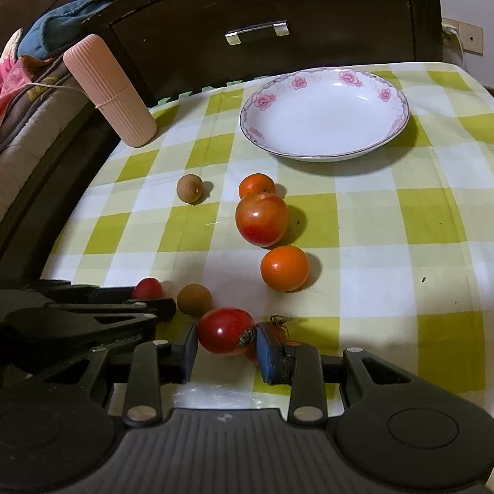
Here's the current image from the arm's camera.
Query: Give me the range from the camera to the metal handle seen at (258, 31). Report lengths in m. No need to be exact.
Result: 0.29 meters
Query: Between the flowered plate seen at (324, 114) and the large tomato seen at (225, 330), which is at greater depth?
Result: the flowered plate
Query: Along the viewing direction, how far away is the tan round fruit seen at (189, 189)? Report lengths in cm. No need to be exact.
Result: 27 centimeters
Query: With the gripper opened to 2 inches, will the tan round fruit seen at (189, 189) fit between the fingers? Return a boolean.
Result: true
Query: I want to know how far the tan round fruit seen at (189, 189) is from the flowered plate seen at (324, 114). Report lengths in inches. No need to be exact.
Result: 7 inches
